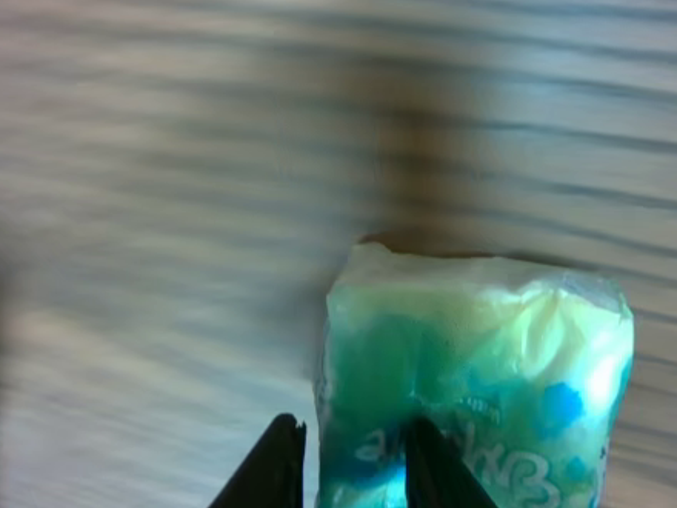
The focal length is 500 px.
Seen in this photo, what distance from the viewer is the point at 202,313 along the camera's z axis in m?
0.112

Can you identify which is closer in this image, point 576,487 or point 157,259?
point 576,487

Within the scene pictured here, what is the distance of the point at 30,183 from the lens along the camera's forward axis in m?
0.111

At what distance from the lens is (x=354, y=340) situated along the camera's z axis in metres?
0.091

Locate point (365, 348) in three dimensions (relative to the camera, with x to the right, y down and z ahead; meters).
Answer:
(0.005, 0.017, 0.090)

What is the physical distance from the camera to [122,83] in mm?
103

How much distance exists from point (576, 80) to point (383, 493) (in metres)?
0.084

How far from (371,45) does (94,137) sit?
0.197ft

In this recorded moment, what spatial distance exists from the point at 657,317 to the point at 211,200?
0.095m

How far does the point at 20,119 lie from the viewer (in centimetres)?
10.8

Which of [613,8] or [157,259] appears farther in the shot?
[157,259]

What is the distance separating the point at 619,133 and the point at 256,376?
0.296 feet

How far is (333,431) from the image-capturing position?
9.1cm

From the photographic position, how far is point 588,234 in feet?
0.315

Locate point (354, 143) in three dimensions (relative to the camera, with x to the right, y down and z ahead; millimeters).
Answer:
(3, -22, 99)

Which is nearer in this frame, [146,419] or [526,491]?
[526,491]

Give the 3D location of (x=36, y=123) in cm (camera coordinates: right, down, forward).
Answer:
(-6.3, -2.7, 10.8)

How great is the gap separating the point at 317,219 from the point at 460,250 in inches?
1.18

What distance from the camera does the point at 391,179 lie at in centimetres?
9.9

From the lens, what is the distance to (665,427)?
0.335ft

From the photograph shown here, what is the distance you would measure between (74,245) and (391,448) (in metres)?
0.081
